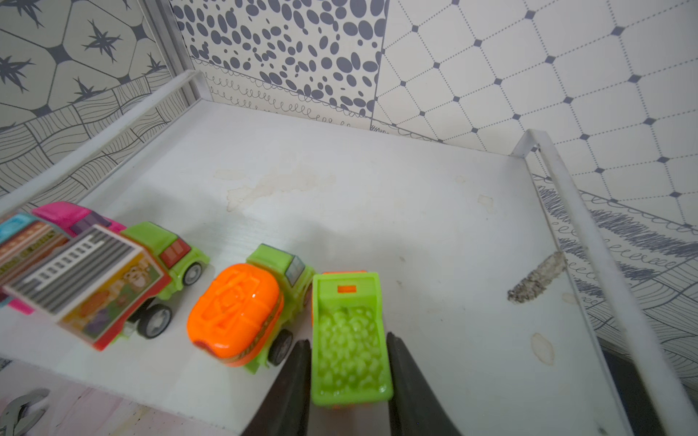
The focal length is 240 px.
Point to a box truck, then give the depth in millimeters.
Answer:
(82, 278), 81 millimeters

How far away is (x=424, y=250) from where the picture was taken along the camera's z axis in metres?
0.141

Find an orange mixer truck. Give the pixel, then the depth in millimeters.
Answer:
(233, 306), 82 millimeters

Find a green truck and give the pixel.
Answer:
(348,302)

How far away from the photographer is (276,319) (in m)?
0.091

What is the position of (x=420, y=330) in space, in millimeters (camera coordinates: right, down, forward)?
(35, 51, 114)

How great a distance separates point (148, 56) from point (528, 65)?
581 millimetres

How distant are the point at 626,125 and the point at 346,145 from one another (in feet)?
0.921

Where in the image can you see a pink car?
(64, 215)

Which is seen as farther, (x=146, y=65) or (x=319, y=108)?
(x=146, y=65)

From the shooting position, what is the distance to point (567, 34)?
0.722 ft

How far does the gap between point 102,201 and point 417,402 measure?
19.6cm

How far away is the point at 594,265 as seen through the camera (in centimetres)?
11.2

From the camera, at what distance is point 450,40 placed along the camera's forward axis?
26.3 centimetres

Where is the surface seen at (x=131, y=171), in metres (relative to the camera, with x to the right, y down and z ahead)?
(-0.146, -0.027, 0.166)

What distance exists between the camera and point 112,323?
8.9cm

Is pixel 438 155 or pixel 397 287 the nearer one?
pixel 397 287

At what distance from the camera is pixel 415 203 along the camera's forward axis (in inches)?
6.39

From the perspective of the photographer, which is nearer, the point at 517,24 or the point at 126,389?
the point at 126,389

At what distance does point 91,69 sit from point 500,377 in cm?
59.6

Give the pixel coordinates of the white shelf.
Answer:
(377, 197)

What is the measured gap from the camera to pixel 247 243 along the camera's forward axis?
0.449 feet
